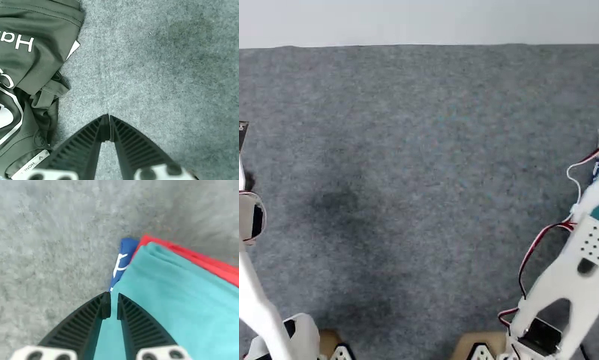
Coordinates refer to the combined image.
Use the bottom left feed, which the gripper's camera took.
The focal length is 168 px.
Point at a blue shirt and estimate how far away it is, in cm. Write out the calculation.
Pixel: (126, 251)
Endpoints: (116, 283), (131, 237)
Apparent span = √((131 - 116)² + (283 - 237)²) = 48 px
Real span ≈ 5.3 cm
Depth = focal length · real span / apparent span = 168 · 5.3 / 48 = 18.6 cm
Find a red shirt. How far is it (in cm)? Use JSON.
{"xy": [194, 257], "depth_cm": 15.0}
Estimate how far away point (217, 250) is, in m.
0.20
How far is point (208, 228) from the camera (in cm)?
19.4
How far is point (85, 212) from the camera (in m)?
0.18
